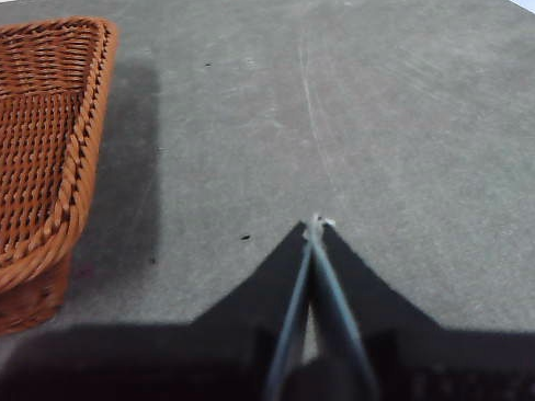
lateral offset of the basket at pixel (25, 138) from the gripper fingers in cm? 21.2 left
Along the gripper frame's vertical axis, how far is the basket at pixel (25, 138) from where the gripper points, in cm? 6.0 down
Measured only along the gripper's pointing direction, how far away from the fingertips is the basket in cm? 22.2
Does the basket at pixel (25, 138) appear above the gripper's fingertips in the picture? yes
